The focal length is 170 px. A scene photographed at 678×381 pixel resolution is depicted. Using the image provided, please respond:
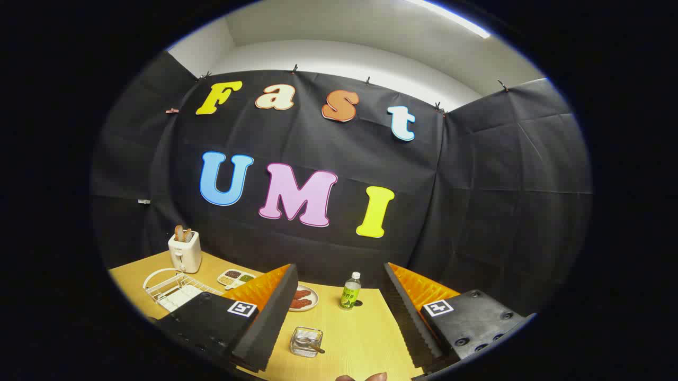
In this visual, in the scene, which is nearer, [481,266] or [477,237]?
[481,266]

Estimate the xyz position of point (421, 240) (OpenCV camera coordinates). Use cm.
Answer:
(46.4, 29.5, 93.5)

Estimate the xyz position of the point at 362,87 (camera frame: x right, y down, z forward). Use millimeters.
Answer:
(119, -818, 901)

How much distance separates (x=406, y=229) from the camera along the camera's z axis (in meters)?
0.939

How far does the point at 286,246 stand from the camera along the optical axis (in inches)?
32.07

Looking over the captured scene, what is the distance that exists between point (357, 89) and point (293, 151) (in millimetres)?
623

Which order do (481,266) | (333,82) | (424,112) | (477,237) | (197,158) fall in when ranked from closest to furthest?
(481,266) → (477,237) → (197,158) → (333,82) → (424,112)

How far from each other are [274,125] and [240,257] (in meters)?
0.837

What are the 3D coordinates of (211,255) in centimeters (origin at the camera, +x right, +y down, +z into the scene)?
(-73.5, 37.0, 70.6)

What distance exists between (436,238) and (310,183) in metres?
0.782

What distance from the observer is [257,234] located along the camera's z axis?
2.590 ft

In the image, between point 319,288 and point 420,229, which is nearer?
point 319,288

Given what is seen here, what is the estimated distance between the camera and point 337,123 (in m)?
0.874

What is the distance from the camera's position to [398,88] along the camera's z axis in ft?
3.129

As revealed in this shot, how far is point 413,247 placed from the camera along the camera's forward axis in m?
0.950

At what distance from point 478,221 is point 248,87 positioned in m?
1.598

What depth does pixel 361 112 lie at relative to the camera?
89.8 cm

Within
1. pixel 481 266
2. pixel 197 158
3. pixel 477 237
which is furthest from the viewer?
pixel 197 158

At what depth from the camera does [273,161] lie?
2.654 feet

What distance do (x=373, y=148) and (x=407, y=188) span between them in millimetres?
320

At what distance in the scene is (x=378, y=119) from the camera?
3.005 feet

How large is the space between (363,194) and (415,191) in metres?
0.318
